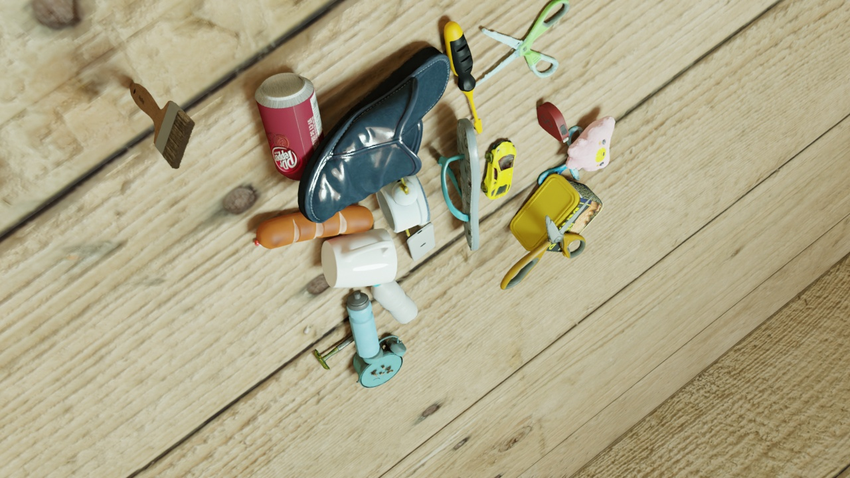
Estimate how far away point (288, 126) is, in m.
0.656
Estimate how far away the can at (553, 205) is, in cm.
108.9
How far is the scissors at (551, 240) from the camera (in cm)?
105.5
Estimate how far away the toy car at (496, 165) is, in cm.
96.4
